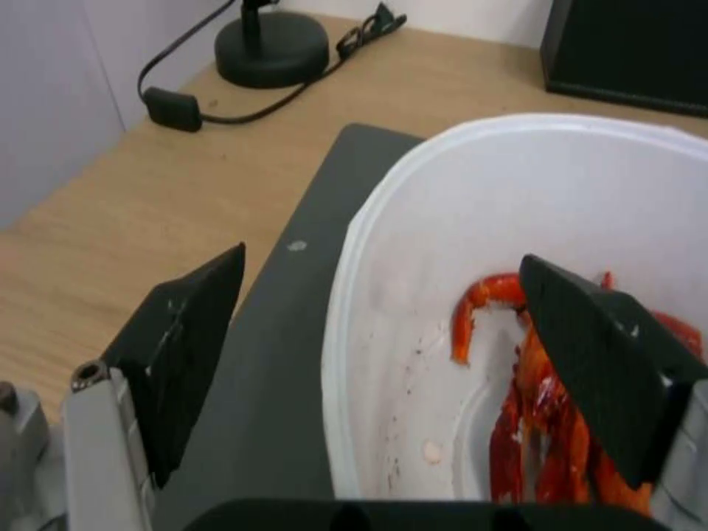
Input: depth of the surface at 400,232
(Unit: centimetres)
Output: 17.1
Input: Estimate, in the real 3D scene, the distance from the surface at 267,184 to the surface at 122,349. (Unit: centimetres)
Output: 24.3
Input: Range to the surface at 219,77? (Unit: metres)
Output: 0.438
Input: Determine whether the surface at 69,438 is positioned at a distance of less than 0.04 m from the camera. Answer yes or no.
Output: no
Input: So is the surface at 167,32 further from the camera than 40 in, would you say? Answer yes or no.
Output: no
